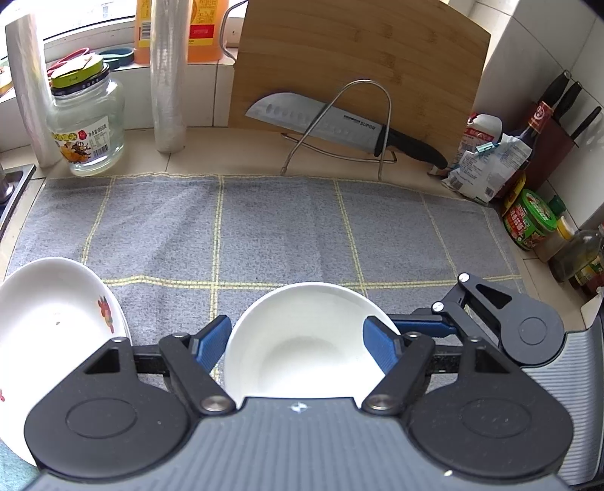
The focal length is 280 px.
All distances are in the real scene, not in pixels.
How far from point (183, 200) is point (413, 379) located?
0.973ft

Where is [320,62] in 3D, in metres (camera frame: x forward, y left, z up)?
(0.278, -0.025, 0.228)

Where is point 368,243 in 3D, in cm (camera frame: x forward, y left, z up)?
(33.0, -8.2, 1.3)

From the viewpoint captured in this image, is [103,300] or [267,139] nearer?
[103,300]

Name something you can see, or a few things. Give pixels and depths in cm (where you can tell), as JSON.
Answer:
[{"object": "grey checked cloth", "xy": [264, 227], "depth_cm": 30.7}, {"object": "wire rack", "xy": [386, 112]}, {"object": "cutting board", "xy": [359, 57], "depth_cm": 28.0}]

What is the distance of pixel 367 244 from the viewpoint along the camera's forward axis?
0.328 m

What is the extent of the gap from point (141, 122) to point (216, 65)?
0.493 ft

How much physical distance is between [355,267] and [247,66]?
26.2 centimetres

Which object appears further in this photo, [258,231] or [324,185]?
[324,185]

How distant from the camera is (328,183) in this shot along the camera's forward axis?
37.1 centimetres

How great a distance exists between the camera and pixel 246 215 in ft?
1.022

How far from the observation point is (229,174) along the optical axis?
0.342m

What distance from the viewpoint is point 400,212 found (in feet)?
1.234

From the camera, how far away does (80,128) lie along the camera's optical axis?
231mm

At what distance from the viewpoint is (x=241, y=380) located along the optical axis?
0.130m

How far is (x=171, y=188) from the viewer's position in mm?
303

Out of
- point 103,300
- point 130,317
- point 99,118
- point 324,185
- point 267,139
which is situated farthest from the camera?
point 267,139

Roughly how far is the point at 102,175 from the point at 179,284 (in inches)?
8.06
